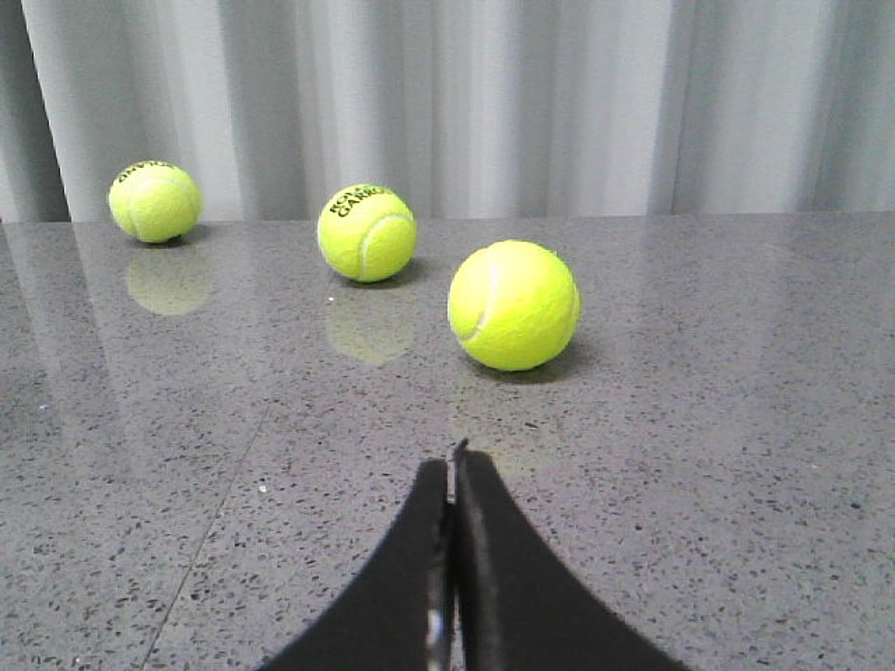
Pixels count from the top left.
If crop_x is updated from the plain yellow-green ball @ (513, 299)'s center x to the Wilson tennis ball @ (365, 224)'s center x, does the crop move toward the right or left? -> Left.
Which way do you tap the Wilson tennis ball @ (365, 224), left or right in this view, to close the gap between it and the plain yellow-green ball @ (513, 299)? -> Right.
